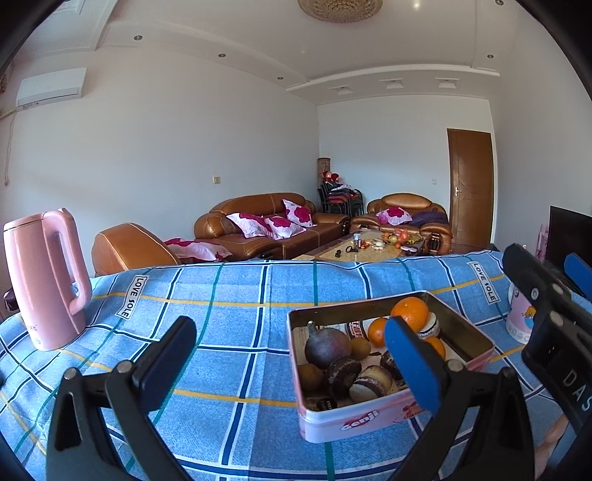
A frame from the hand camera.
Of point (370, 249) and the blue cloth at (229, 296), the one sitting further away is point (370, 249).
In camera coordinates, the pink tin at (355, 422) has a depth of 0.13m.
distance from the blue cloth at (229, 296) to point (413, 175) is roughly 4.15m
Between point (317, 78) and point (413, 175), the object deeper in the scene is point (413, 175).
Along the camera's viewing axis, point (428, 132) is 3.07m out.
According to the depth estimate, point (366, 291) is 0.32m from the camera.
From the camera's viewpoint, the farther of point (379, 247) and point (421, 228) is point (421, 228).
